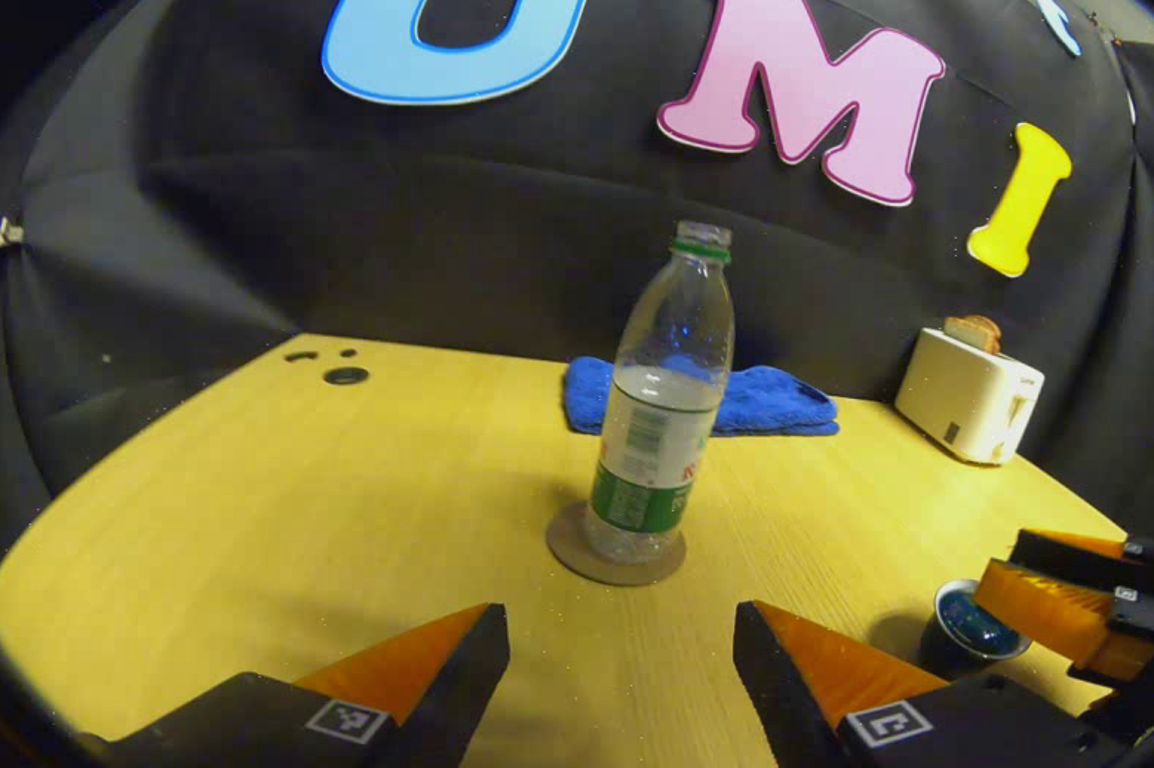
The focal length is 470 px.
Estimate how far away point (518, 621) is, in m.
0.26
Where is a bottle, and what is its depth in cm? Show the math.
Pixel: (675, 346)
Endpoints: (613, 378), (717, 408)
Size in the image = sqrt((717 - 613)^2 + (408 - 378)^2) = 108 px
Actual size ≈ 5.9 cm
Depth = focal length * actual size / size in the image = 470 * 5.9 / 108 = 25.7 cm
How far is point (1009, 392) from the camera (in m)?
0.48
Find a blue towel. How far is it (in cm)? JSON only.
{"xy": [773, 405], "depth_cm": 57.3}
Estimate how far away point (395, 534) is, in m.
0.31
